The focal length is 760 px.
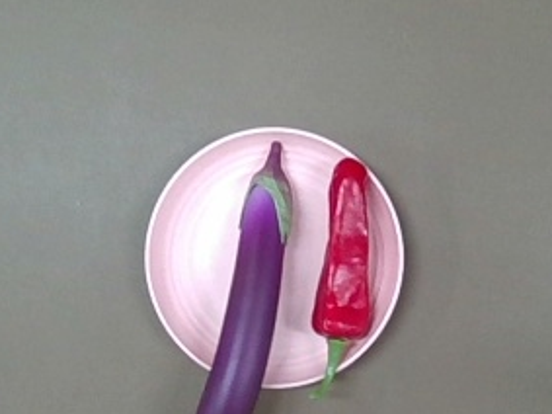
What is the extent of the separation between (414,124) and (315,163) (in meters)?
0.084

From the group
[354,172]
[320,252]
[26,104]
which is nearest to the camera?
[354,172]

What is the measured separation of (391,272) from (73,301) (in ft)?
0.845

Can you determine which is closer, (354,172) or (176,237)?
(354,172)

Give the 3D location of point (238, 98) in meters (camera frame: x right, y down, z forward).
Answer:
(-0.028, -0.084, 0.615)

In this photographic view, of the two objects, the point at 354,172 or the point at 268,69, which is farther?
the point at 268,69

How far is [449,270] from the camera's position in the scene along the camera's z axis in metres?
0.585

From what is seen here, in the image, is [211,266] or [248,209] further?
[211,266]

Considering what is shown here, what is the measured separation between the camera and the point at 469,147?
590mm

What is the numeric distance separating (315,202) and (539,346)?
20.9 centimetres

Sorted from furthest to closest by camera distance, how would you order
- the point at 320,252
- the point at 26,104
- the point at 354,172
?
the point at 26,104
the point at 320,252
the point at 354,172

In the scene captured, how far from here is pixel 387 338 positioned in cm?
58.7

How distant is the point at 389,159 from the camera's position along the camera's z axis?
1.960 ft

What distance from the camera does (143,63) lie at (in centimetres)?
62.7

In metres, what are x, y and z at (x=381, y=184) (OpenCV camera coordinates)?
(0.083, -0.017, 0.596)

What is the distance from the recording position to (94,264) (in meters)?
0.620

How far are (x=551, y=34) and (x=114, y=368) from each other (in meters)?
0.433

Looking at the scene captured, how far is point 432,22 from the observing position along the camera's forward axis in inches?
23.68

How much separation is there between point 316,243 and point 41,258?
8.82 inches

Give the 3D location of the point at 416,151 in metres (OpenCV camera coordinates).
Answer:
(0.110, -0.042, 0.595)

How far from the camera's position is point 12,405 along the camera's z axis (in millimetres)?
619

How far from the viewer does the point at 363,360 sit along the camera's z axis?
58.8cm

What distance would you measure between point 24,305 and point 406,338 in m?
0.311
